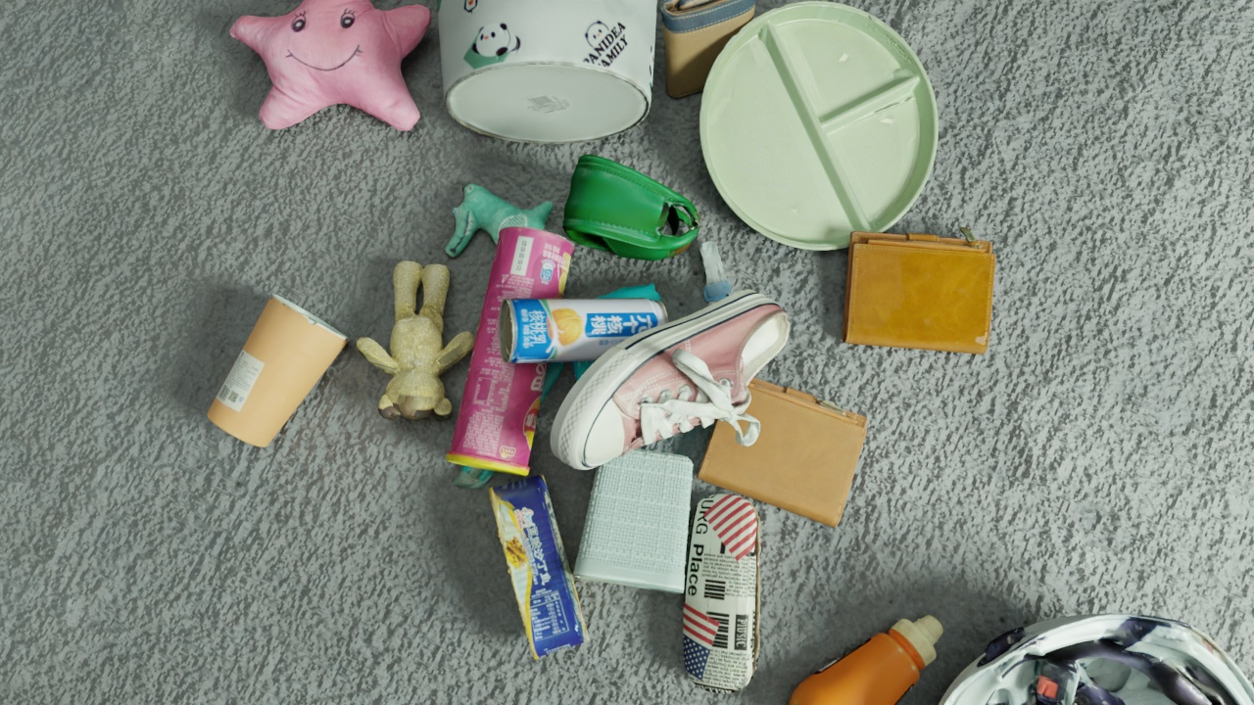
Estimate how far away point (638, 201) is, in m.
0.768
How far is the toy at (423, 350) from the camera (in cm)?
81.9
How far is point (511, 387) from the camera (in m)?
0.754
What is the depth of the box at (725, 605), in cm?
75.3
